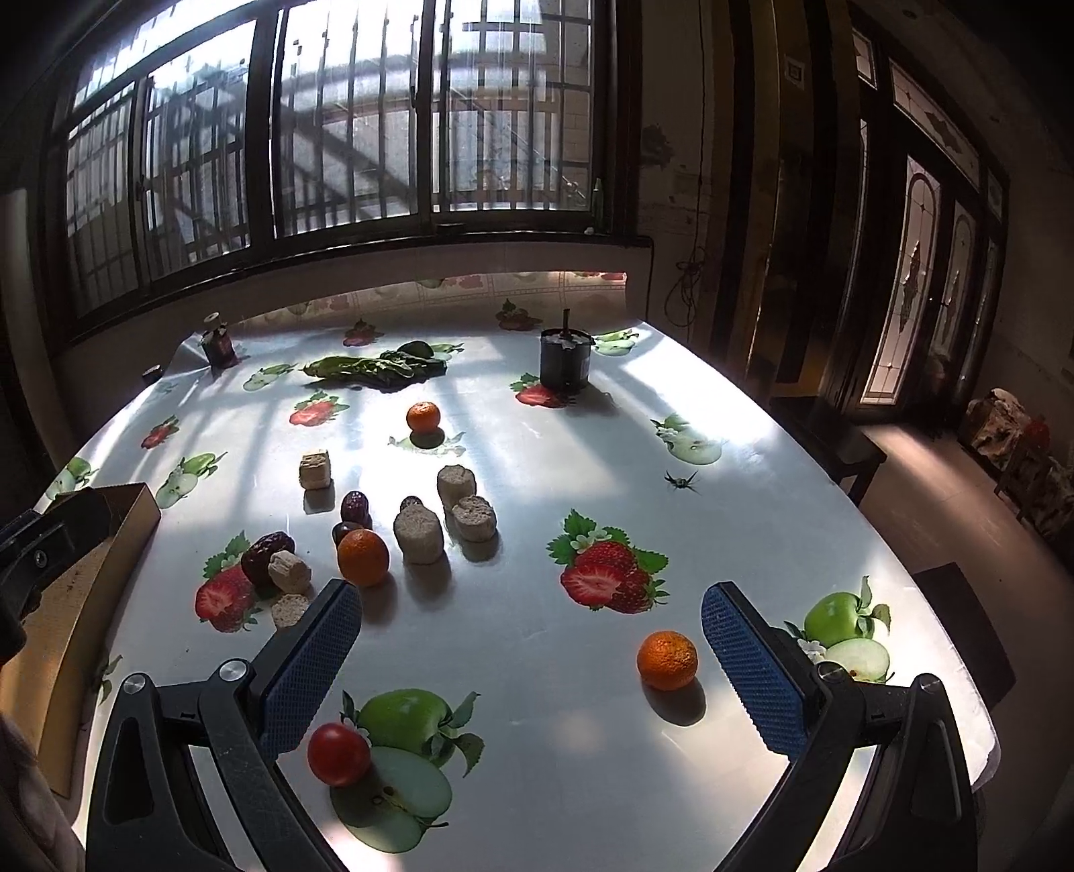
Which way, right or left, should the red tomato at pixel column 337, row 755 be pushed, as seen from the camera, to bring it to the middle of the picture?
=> right
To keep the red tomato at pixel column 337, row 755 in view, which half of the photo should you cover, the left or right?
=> right
